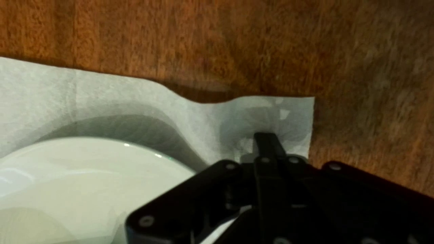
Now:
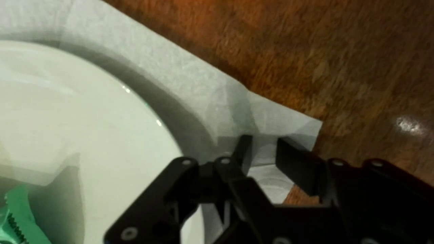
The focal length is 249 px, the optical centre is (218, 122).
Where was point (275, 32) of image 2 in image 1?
[315, 34]
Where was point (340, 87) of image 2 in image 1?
[394, 67]
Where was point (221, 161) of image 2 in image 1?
on the gripper
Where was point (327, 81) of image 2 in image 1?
[380, 65]
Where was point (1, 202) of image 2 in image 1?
out of view
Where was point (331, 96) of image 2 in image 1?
[386, 79]
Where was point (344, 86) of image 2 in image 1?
[398, 66]
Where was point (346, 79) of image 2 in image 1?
[398, 58]
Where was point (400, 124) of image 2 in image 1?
out of view
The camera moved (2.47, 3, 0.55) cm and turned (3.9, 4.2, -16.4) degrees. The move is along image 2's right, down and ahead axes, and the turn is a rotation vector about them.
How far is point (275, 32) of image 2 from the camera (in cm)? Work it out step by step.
Match in image 1: (315, 34)
Lens distortion: small
With the camera's turn undone = (315, 34) rotated by (-3.9, -4.2, 16.4) degrees = (311, 81)
Parallax in y = 81 - 32 = 49 px
Pixels from centre = 81 - 122 = -41 px
Depth = (focal length · move down - pixels from centre · move ahead) / parallax = (249 · 3 - (-41) · 0.55) / 49 = (747 - (-22.55)) / 49 = 769.55 / 49 = 15.7 cm
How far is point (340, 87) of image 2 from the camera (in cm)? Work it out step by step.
Match in image 1: (394, 67)
Lens distortion: small
With the camera's turn undone = (394, 67) rotated by (-3.9, -4.2, 16.4) degrees = (373, 133)
Parallax in y = 133 - 87 = 46 px
Pixels from centre = 133 - 122 = 11 px
Depth = (focal length · move down - pixels from centre · move ahead) / parallax = (249 · 3 - 11 · 0.55) / 46 = (747 - 6.05) / 46 = 740.95 / 46 = 16.1 cm
